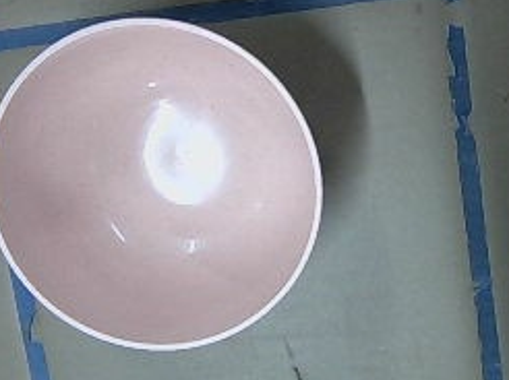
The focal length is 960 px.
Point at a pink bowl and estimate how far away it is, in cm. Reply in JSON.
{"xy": [156, 191], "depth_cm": 48.1}
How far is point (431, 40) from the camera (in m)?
0.47
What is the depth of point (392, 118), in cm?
47.9
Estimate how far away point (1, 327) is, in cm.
50.8
